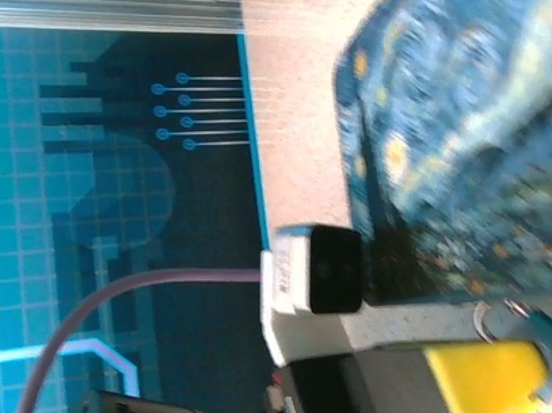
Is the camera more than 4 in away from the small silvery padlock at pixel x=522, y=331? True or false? true
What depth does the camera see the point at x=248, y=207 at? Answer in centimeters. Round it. Roughly 85 cm from the viewpoint.
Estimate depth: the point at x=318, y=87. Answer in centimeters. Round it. Roughly 53 cm.
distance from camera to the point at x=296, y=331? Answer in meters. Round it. It's roughly 0.24 m from the lens.
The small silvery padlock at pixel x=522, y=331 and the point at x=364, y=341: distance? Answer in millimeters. 273 mm or so.
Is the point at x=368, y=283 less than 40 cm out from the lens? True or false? true
